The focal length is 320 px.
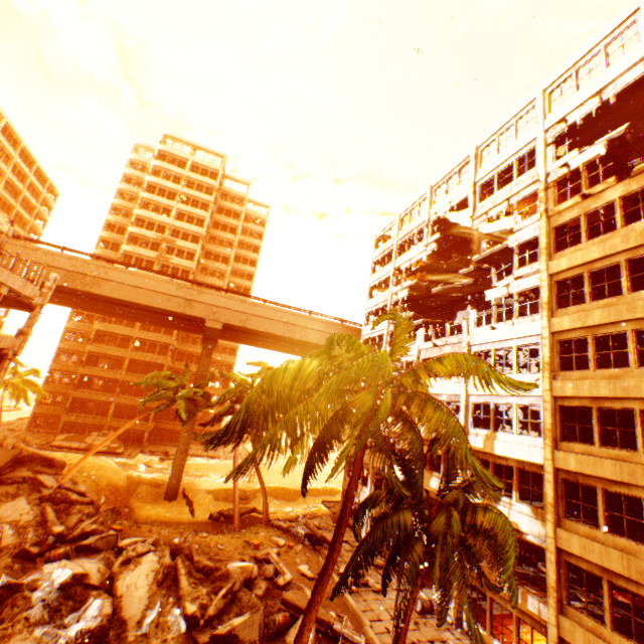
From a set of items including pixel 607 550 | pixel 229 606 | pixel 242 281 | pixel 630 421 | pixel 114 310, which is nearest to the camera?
pixel 607 550

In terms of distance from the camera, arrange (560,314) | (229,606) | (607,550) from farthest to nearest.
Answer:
1. (560,314)
2. (229,606)
3. (607,550)

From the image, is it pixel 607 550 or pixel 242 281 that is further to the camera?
pixel 242 281

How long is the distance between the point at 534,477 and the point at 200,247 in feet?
162

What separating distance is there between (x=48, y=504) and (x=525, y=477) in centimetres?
2687

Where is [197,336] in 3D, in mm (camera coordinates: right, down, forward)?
(-20406, 2396, 52875)

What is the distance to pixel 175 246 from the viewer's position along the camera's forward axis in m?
49.5

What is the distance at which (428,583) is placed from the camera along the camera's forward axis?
1984cm

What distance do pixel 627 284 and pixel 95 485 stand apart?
3733 centimetres

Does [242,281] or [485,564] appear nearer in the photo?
[485,564]

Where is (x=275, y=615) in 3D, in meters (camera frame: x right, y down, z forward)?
(-1.81, 11.34, 12.45)

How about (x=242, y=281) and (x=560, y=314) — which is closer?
(x=560, y=314)

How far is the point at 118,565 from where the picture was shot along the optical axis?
1340 cm

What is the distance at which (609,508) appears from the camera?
2030 centimetres

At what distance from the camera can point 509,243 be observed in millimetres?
18938

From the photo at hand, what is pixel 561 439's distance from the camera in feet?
45.9

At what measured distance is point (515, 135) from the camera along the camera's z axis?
2070 cm

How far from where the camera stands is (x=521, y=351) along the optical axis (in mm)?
20516

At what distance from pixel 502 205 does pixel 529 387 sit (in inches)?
645

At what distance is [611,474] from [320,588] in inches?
447

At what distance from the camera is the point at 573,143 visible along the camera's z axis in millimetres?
19250

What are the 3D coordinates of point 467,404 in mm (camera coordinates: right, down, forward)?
(8608, 4855, 19062)

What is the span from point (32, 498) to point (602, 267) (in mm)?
32017
